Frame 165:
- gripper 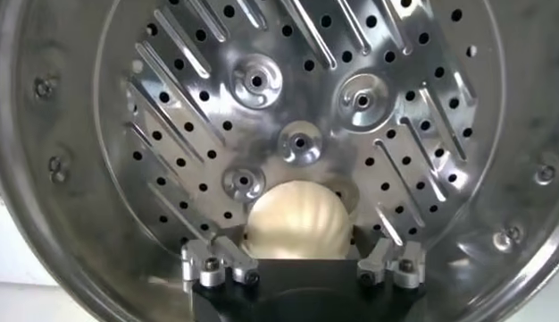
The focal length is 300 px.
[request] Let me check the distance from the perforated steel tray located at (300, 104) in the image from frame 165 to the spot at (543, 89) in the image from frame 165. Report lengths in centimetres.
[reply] 14.2 centimeters
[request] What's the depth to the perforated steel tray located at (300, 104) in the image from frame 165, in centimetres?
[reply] 20.2 centimeters
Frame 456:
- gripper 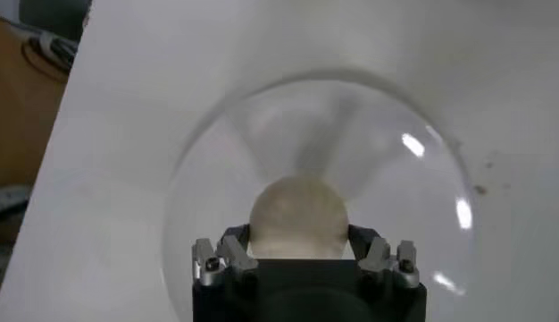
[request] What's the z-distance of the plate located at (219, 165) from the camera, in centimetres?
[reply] 29.2 centimeters
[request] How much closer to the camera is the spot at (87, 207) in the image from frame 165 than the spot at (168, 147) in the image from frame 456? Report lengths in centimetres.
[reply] 11.0 centimeters
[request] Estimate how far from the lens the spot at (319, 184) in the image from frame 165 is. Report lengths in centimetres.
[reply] 21.8 centimeters
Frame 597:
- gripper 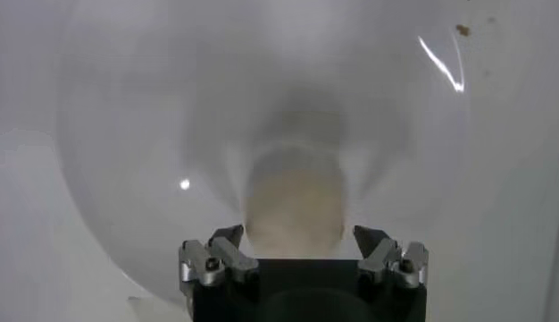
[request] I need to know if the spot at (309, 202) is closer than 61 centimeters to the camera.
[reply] Yes
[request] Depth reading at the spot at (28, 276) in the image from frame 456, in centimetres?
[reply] 29.7 centimeters
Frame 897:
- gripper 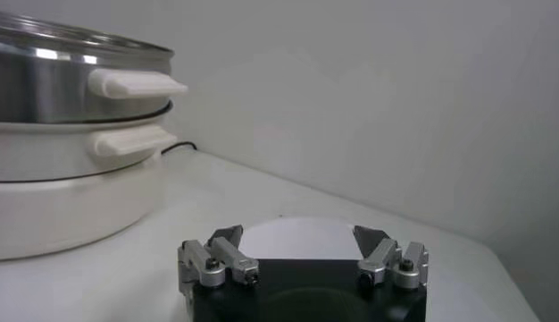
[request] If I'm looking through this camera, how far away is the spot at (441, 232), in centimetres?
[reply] 53.4 centimeters
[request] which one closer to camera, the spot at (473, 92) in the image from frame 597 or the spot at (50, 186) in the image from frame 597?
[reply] The spot at (50, 186) in the image from frame 597
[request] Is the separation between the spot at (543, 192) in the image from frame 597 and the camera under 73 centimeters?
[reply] Yes
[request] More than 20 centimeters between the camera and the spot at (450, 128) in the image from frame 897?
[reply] Yes
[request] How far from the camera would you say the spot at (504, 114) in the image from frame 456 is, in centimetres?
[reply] 32.3 centimeters
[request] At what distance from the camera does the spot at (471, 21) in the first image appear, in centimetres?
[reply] 17.7 centimeters
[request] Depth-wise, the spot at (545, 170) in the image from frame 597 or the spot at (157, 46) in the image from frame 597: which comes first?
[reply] The spot at (157, 46) in the image from frame 597
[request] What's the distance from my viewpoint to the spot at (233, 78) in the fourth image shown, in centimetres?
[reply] 62.2 centimeters
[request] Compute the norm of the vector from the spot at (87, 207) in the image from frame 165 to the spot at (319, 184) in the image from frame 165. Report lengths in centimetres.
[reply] 15.5 centimeters
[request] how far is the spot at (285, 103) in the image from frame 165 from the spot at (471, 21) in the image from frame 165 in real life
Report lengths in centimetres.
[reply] 12.4 centimeters
